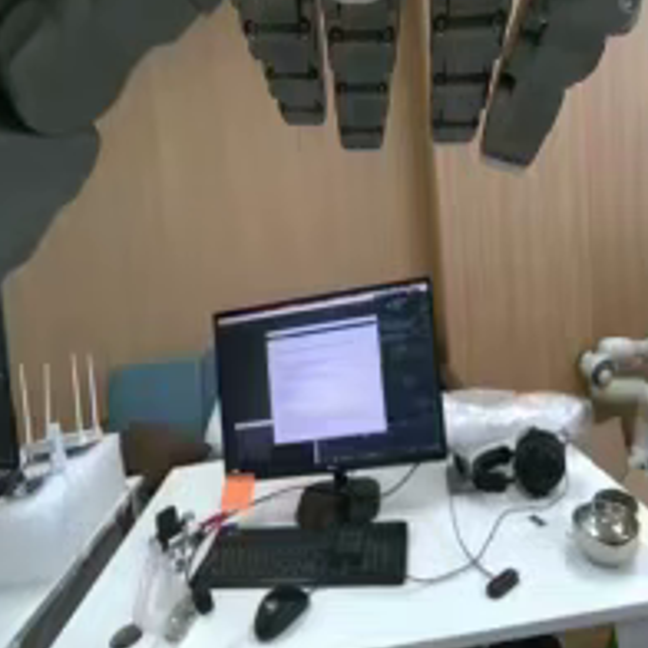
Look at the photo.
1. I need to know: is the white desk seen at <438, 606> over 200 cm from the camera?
No.
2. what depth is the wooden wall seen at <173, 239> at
282 cm.
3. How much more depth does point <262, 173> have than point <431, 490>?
165 cm.
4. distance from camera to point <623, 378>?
270 cm.
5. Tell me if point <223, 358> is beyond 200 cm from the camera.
No.
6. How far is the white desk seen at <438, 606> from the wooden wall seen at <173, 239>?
244 cm.
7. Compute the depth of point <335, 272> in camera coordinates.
282 cm.
